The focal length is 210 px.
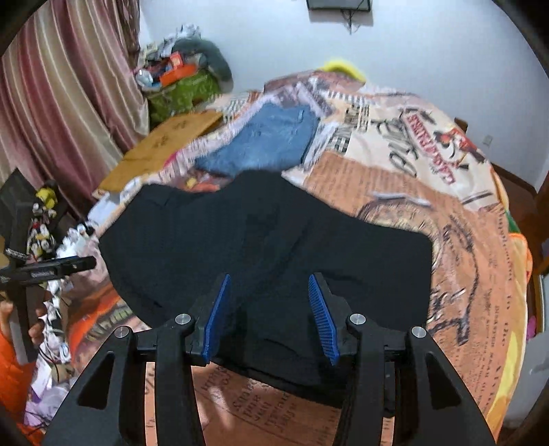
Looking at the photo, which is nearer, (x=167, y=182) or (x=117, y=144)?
(x=167, y=182)

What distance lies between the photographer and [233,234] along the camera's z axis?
0.232 m

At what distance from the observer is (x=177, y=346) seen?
0.198ft

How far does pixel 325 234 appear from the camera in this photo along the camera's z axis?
221 millimetres

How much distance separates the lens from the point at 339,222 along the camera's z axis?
23.1 cm

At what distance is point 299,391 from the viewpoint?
0.365 feet

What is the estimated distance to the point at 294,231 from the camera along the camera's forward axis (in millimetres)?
224

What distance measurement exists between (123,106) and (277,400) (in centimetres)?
190.2

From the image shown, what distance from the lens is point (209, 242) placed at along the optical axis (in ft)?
0.759

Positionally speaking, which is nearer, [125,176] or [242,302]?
[242,302]

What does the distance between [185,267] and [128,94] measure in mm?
1785

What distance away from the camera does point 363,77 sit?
42.18 inches

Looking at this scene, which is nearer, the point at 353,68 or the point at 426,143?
the point at 426,143

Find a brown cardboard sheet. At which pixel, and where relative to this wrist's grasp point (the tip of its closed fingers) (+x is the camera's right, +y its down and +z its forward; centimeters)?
[165, 148], offset (-37.3, -32.2, 52.9)

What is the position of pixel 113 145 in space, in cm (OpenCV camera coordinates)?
(-119.9, -63.2, 121.7)

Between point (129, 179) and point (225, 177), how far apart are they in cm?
39.3

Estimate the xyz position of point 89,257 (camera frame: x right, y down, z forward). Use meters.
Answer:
(-0.236, 0.039, 0.203)

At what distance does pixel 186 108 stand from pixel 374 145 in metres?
1.453
